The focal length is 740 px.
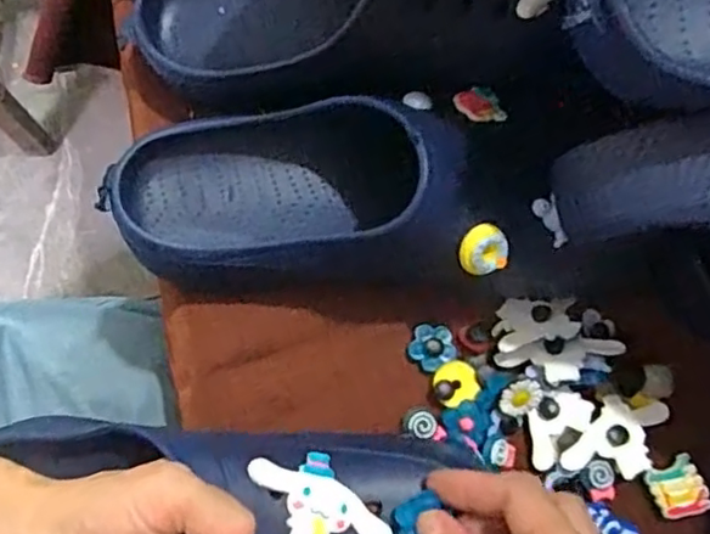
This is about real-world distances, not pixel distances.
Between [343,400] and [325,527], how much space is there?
10.1 cm

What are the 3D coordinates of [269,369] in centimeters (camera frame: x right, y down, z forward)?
(-4.7, 5.5, 39.8)

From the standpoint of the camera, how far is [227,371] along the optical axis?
1.296 ft

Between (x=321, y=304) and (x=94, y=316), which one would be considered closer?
(x=321, y=304)

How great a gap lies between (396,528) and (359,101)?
0.631 feet

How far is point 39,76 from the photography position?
505mm

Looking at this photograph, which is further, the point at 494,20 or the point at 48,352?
the point at 48,352

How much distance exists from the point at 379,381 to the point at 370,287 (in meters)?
0.051

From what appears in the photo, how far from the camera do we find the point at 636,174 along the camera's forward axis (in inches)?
11.48

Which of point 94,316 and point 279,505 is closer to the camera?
point 279,505

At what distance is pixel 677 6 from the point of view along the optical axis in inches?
10.52

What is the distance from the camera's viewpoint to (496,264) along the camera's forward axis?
1.135 ft

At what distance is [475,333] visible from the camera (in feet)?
1.331

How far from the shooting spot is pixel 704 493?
0.399 m

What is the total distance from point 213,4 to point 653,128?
24.7 cm

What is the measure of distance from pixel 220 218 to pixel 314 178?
0.056 meters

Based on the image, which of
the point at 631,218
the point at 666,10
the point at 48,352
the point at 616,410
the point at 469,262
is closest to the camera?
the point at 666,10

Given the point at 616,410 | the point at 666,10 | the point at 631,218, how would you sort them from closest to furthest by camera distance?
the point at 666,10
the point at 631,218
the point at 616,410

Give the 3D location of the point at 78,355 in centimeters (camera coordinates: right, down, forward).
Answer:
(-18.7, 6.0, 48.8)

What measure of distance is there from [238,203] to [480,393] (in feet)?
0.539

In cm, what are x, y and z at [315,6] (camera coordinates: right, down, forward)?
(-2.2, -14.2, 39.8)

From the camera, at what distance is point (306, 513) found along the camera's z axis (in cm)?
30.5

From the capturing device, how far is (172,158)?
39.1 centimetres
